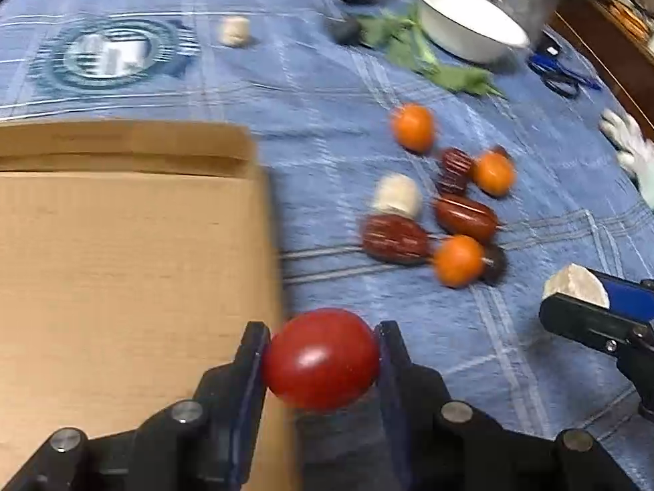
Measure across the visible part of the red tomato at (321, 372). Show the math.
Real size ~ 2.8 cm
Edges: (321, 308), (321, 413)
Size in the image = 413 - 308 = 105 px
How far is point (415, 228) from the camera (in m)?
0.232
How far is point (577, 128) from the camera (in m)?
0.404
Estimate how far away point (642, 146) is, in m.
0.410
